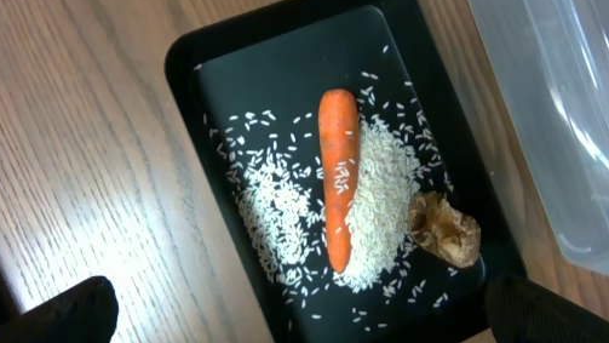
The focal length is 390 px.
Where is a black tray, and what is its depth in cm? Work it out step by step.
Pixel: (296, 50)
Opposite edges: (229, 228), (469, 130)
Size in pixels = √((469 - 229)² + (228 - 130)²) = 259 px
Real size ≈ 19.4 cm
Depth = focal length · real size / size in pixels = 390 · 19.4 / 259 = 29.2 cm
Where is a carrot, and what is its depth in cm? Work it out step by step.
Pixel: (339, 114)
Opposite edges: (336, 90), (347, 263)
Size in pixels = √((347 - 336)² + (263 - 90)²) = 173 px
Real size ≈ 13.0 cm
Depth = focal length · real size / size in pixels = 390 · 13.0 / 173 = 29.3 cm
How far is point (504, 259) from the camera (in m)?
0.303
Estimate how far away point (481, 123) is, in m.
0.330
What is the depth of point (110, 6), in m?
0.297
